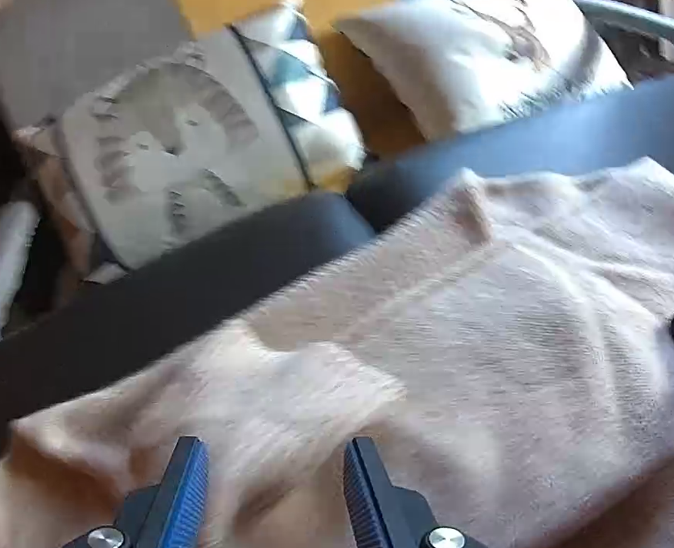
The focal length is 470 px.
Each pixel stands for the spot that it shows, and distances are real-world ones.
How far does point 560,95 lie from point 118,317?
777mm

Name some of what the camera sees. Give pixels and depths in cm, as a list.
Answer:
- sweater (477,340): 19.0 cm

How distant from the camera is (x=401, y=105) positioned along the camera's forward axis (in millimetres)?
801

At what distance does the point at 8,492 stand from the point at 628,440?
0.994 feet

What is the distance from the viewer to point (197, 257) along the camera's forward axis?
0.34 m

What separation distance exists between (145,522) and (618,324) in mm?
187

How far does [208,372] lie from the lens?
19.0cm

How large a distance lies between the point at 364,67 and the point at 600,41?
48.3 cm

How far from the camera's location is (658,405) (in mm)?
138

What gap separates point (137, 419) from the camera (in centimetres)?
19.8

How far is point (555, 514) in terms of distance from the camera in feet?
0.39

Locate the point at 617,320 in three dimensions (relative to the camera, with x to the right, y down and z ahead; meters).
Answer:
(0.120, 0.016, 0.177)

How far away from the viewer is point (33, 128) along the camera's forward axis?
657 mm

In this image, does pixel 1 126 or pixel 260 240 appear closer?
pixel 260 240

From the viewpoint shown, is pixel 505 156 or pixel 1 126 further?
pixel 1 126

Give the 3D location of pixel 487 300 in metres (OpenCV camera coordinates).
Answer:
(0.068, 0.011, 0.206)

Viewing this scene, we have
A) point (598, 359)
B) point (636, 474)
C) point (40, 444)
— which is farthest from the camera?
point (40, 444)

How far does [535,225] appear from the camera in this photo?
251 mm
